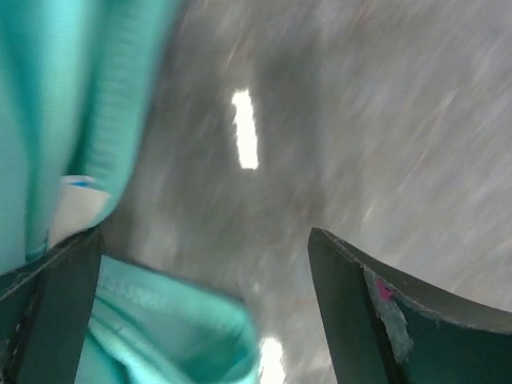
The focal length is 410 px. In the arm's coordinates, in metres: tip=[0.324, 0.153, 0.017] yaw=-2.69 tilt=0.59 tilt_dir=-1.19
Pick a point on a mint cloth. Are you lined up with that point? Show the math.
Mint cloth: at (19, 37)
Spot straight below the gripper: (203, 231)
Offset right in the picture ~ -0.053 m
Offset up in the picture ~ 0.069 m
Picture right, in the arm's axes = (cos(yaw), sin(yaw)) = (cos(-2.69), sin(-2.69)) = (-0.900, -0.436)
Picture up, in the arm's axes = (-sin(yaw), cos(yaw)) = (0.436, -0.900)
Move = offset right * picture right + offset up * picture up = -0.053 * (-0.900, -0.436) + 0.069 * (0.436, -0.900) = (0.078, -0.039) m
Target = tip + move = (0.324, 0.153) + (0.078, -0.039) = (0.402, 0.114) m
Distance to move = sqrt(0.078**2 + (-0.039)**2) = 0.087 m
Lined up (within 0.02 m)? 0.087 >= 0.02, so no
